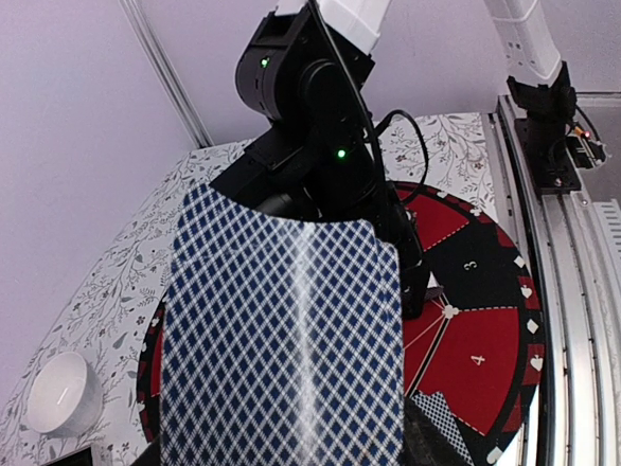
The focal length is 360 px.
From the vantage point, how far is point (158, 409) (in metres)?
0.357

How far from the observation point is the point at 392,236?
276mm

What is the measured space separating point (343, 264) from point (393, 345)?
26 mm

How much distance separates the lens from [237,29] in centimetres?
68.0

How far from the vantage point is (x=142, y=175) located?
0.759 meters

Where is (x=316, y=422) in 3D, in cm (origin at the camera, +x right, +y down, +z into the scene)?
(0.1, 4.2, 7.3)

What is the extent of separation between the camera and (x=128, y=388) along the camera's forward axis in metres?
0.393

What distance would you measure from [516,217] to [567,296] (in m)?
0.140

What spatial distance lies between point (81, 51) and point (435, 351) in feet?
2.646

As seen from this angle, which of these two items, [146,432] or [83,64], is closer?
[146,432]

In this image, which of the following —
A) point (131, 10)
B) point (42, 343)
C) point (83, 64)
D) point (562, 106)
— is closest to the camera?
point (562, 106)

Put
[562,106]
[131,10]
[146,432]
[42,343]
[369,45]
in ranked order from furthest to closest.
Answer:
1. [131,10]
2. [42,343]
3. [562,106]
4. [146,432]
5. [369,45]

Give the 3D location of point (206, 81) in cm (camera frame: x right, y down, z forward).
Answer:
(-25.0, -36.8, 79.6)

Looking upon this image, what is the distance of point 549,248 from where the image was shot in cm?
35.7

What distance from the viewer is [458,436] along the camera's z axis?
249mm

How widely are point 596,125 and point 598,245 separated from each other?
0.286 meters

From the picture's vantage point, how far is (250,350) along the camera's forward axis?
0.078m

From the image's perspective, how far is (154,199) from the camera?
2.464 feet

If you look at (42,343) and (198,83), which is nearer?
(42,343)

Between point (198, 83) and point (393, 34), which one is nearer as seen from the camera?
point (393, 34)

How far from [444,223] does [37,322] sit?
68.7 cm

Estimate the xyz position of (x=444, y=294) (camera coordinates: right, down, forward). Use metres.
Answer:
(0.141, 0.065, 0.359)
